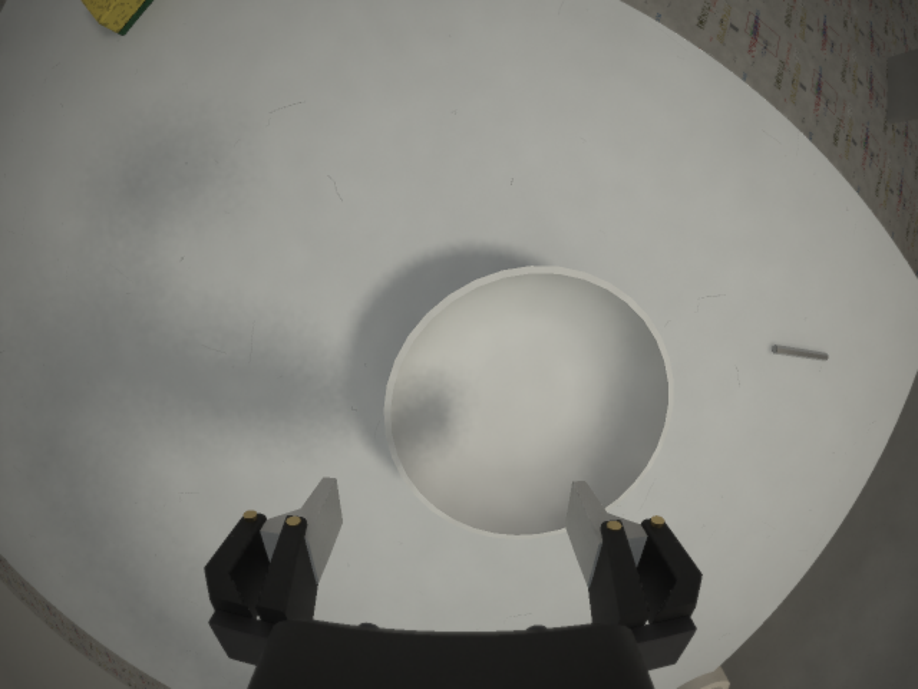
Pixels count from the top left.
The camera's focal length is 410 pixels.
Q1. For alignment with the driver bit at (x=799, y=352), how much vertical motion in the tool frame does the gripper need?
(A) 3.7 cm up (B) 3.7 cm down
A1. (A) 3.7 cm up

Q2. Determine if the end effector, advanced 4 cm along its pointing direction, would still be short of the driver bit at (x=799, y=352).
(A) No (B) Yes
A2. (B) Yes

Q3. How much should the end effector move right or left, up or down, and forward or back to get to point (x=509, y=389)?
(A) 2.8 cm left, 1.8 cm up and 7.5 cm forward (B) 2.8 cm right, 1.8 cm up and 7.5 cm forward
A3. (B) 2.8 cm right, 1.8 cm up and 7.5 cm forward

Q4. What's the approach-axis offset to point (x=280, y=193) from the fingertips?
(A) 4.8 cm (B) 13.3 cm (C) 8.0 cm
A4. (C) 8.0 cm

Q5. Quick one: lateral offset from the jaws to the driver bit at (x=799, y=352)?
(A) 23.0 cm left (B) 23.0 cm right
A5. (B) 23.0 cm right

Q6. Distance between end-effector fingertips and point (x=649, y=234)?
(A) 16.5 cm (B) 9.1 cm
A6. (A) 16.5 cm

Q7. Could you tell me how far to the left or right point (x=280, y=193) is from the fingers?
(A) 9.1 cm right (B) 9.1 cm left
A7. (B) 9.1 cm left

